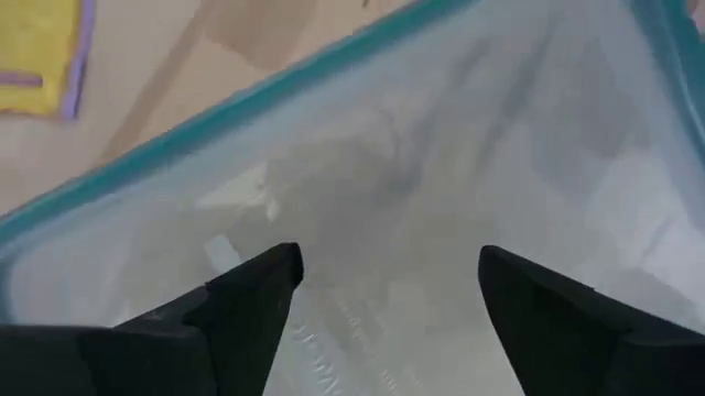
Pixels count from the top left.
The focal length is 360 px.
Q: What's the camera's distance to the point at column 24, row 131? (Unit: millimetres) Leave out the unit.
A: 154
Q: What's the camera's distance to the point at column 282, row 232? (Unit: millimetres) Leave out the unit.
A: 166
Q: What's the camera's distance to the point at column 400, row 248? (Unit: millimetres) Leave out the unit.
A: 171
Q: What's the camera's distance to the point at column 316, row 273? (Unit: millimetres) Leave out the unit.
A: 168
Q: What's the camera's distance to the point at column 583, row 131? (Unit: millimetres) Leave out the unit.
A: 175
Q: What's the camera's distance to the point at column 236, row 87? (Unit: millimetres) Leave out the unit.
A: 161
